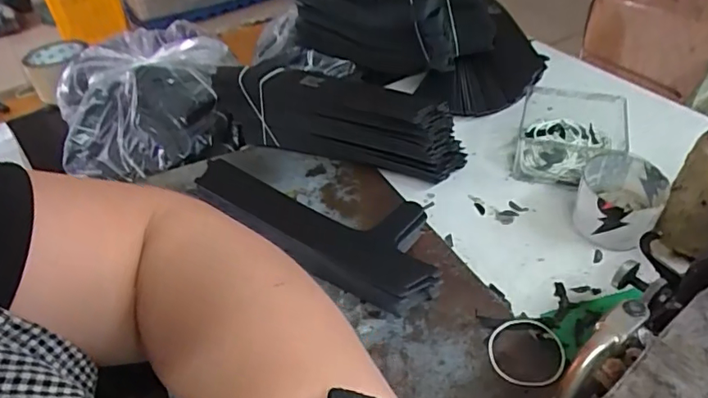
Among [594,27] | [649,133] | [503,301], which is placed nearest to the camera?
[503,301]

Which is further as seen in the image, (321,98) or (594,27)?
(594,27)

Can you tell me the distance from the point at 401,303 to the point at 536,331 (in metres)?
0.105

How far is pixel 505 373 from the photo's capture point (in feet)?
1.255

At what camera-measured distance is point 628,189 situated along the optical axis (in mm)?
486

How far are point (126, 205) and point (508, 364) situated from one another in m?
0.284

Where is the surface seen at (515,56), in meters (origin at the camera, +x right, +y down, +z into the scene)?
(0.210, -0.186, 0.695)

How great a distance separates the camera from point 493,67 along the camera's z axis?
70.7 centimetres

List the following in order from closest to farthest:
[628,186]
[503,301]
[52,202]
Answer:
[52,202] < [503,301] < [628,186]

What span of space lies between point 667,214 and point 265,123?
38.6 centimetres

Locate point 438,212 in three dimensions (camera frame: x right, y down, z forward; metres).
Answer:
(0.081, 0.013, 0.510)

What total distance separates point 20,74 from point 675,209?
2.956ft

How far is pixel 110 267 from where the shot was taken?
227 mm

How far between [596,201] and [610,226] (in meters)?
0.023

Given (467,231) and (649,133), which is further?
(649,133)

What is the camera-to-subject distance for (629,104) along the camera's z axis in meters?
0.544

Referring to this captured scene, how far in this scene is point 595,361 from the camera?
260 mm

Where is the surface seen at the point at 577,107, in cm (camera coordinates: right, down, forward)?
(23.8, -9.7, 56.8)

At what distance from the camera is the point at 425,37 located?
0.581 metres

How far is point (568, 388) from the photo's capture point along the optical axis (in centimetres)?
26.7

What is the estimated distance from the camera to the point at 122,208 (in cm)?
24.2

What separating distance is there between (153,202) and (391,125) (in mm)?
291

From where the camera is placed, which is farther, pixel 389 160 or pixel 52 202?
pixel 389 160
